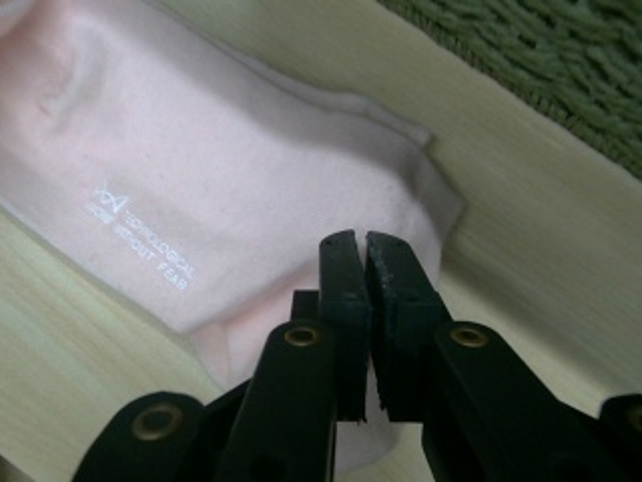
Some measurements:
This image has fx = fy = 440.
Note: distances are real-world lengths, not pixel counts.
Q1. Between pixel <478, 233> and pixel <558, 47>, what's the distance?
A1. Looks like 5.6 centimetres.

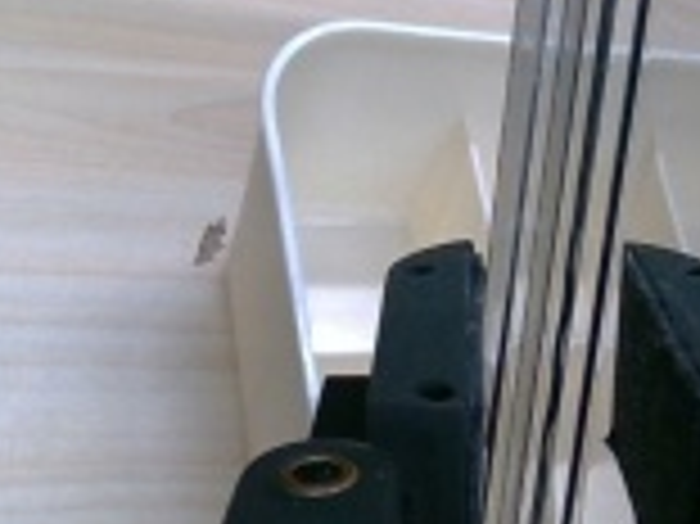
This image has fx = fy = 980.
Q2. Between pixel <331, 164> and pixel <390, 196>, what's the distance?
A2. Looks like 2.6 centimetres.

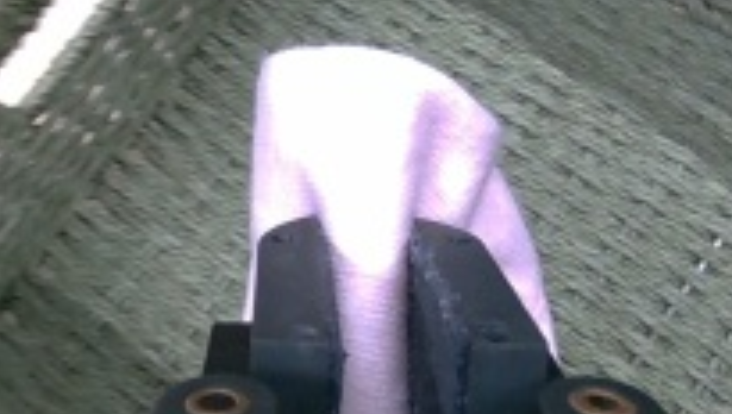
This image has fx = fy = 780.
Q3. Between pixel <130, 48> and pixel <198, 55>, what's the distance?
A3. Looks like 4.6 centimetres.

